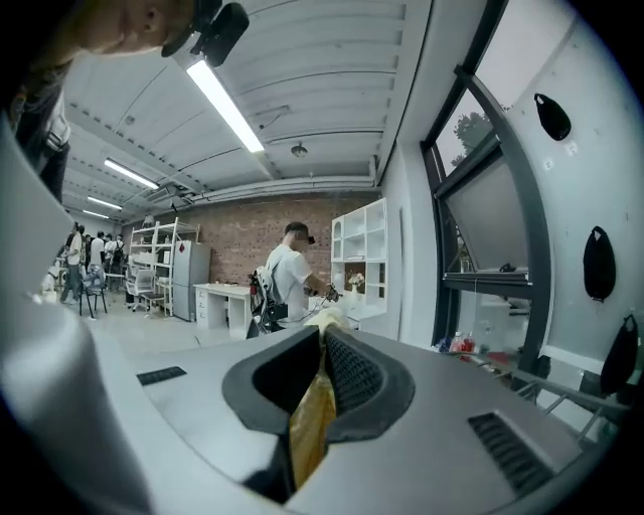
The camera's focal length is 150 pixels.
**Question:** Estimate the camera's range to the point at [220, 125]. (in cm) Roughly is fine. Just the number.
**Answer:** 142

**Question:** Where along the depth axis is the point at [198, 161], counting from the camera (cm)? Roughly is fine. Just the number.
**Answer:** 203

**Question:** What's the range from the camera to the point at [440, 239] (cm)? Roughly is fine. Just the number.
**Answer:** 120

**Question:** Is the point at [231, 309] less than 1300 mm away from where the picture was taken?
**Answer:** Nope

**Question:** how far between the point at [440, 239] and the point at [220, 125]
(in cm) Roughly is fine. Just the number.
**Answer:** 286

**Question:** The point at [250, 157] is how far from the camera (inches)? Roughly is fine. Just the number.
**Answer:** 85

